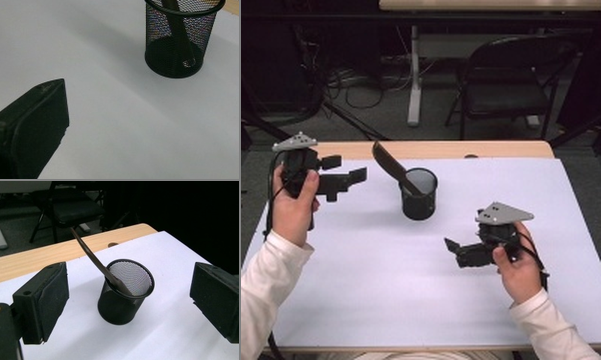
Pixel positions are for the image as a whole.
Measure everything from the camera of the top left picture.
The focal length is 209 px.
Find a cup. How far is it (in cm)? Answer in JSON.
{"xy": [181, 31], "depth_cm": 22.2}
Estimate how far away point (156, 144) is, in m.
0.213
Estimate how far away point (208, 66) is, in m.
0.291
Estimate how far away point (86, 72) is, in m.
0.279
